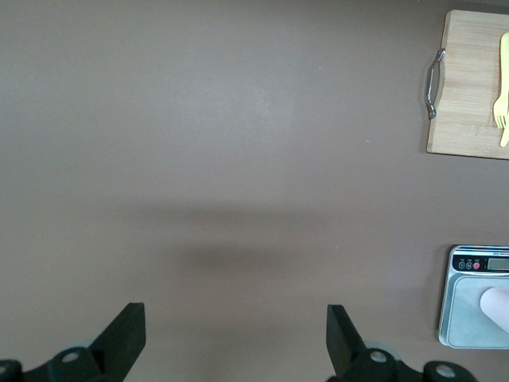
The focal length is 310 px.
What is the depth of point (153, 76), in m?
0.511
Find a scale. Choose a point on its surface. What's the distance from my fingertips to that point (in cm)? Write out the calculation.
Where the fingertips would meet: pixel (237, 311), depth ≈ 16.4 cm
Scale: pixel (478, 268), depth ≈ 57.7 cm
Forward = object depth - fingertip depth = 57.7 - 16.4 = 41.3 cm
Right of the fingertips ≈ 42.8 cm
Down from the fingertips ≈ 7.8 cm
Straight-line distance = √(forward² + right² + down²) = √(41.3² + 42.8² + 7.8²) = 60.0 cm
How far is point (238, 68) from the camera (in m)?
0.517
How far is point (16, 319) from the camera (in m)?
0.555
